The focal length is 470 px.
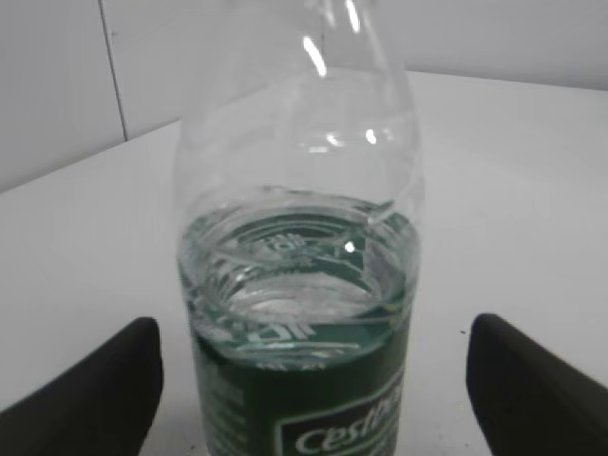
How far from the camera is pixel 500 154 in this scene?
1.282 ft

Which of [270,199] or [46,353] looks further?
[270,199]

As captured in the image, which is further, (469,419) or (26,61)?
(26,61)

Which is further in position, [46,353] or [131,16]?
[131,16]

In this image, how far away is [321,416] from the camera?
4.09 inches

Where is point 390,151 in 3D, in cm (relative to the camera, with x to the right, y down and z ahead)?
(7.4, -5.2, 39.8)

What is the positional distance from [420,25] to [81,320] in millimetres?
571

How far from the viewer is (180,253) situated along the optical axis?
0.27 metres

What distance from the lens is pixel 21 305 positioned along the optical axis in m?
0.22

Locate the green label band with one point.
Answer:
[314,418]

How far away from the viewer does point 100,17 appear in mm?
375

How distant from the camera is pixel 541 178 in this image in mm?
352

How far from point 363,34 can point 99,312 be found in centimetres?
55.5

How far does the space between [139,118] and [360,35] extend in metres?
0.36

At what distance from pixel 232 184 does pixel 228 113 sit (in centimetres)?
16.3

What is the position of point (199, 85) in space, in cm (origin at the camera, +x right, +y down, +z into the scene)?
(-10.8, -13.1, 48.6)

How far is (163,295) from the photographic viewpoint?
0.24 m

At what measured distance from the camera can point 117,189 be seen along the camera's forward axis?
1.097ft
